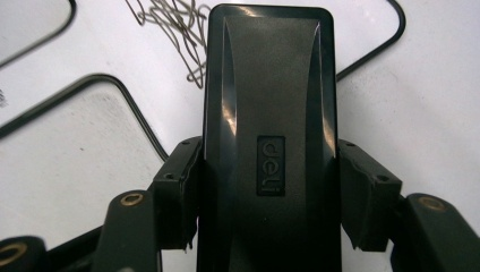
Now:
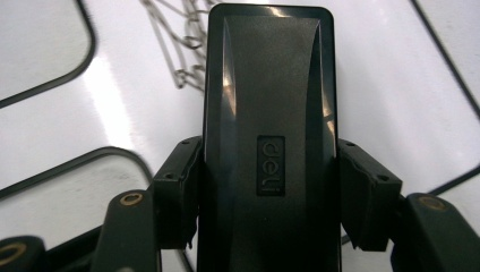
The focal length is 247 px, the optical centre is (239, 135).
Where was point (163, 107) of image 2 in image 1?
[131, 41]
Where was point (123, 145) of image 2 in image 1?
[103, 73]
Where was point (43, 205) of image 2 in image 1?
[48, 130]
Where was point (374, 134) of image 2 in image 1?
hidden
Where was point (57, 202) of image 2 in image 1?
[58, 126]
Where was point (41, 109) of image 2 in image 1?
[40, 60]
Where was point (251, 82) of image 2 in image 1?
moved
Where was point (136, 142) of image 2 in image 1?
[113, 69]
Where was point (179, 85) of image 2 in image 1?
[141, 24]
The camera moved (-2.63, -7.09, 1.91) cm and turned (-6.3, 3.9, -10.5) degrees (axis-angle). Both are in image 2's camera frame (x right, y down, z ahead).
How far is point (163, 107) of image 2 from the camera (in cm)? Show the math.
In image 1: (131, 41)
Lens distortion: small
With the camera's turn undone = (131, 41) rotated by (6.3, -3.9, 10.5) degrees = (127, -17)
Shift in y = -17 - 107 = -124 px
Pixels from centre = -17 - 135 = -152 px
Depth = (focal length * move down - pixels from centre * move ahead) / shift = (247 * (-7.09) - (-152) * 1.91) / (-124) = (-1751.23 - (-290.32)) / (-124) = -1460.91 / (-124) = 11.8 cm
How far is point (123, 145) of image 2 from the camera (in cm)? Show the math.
In image 1: (103, 73)
Lens distortion: small
With the camera's turn undone = (103, 73) rotated by (6.3, -3.9, 10.5) degrees = (92, 12)
Shift in y = 12 - 145 = -133 px
Pixels from centre = 12 - 135 = -123 px
Depth = (focal length * move down - pixels from centre * move ahead) / shift = (247 * (-7.09) - (-123) * 1.91) / (-133) = (-1751.23 - (-234.93)) / (-133) = -1516.3 / (-133) = 11.4 cm
